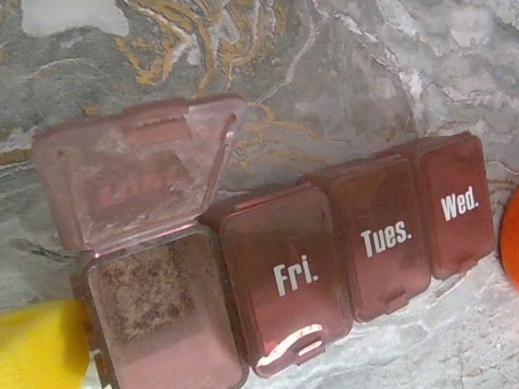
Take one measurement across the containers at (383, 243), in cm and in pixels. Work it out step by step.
True size ≈ 4.2 cm
Edge pixels: (353, 162), (406, 304)
Apparent size = √((406 − 353)² + (304 − 162)²) = 152 px
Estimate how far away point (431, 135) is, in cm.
15.7
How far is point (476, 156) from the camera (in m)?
0.135
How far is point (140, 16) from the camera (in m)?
0.107
